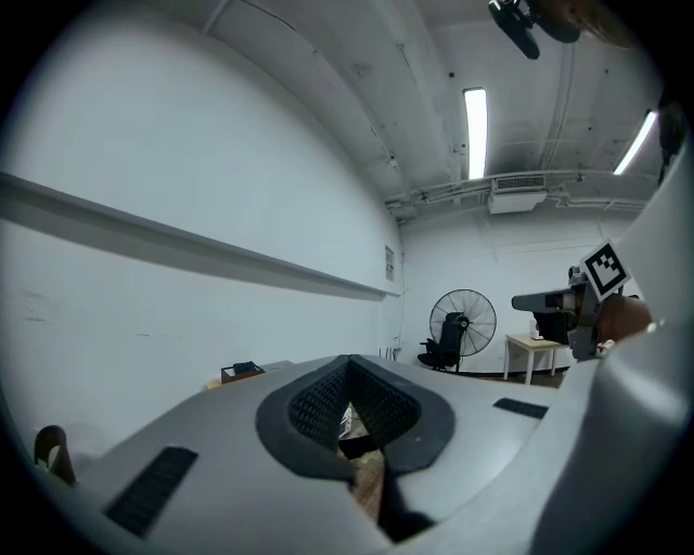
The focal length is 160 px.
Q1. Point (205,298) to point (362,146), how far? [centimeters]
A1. 216.0 cm.

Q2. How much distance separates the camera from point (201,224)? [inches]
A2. 23.4 in.

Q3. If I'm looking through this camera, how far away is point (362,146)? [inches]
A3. 65.5 in.

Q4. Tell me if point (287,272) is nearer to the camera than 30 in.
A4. No.

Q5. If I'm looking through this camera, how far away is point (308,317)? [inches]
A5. 52.3 in.

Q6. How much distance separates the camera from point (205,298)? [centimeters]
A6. 71.9 cm.

